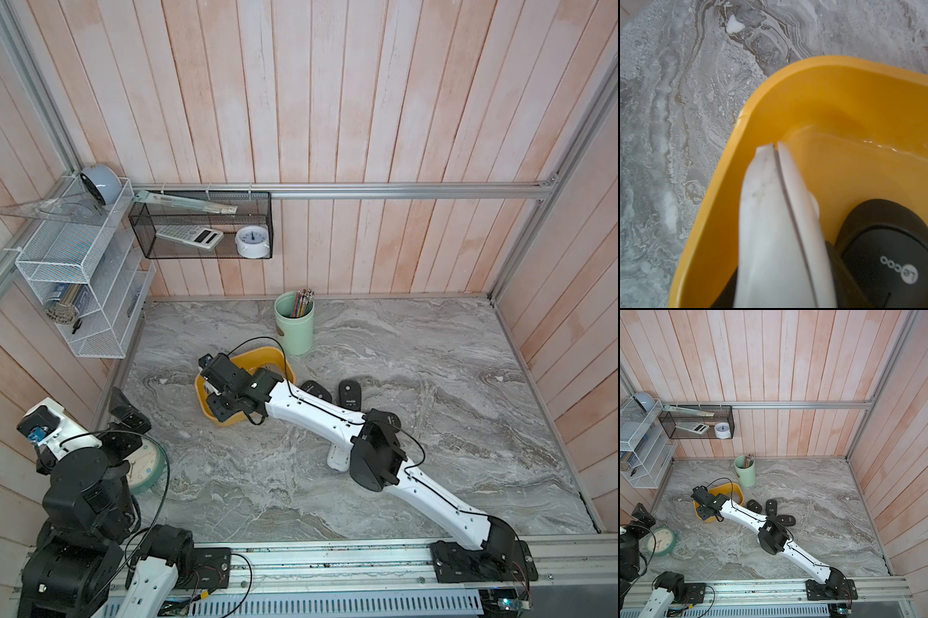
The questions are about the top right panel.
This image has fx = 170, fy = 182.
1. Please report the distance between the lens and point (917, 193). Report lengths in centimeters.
11.8 cm
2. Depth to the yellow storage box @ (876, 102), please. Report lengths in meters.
0.096 m
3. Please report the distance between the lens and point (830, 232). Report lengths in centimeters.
12.5 cm
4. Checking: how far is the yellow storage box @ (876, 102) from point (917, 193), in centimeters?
7.7 cm
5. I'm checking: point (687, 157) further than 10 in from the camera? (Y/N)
N
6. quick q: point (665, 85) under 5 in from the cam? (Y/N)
N
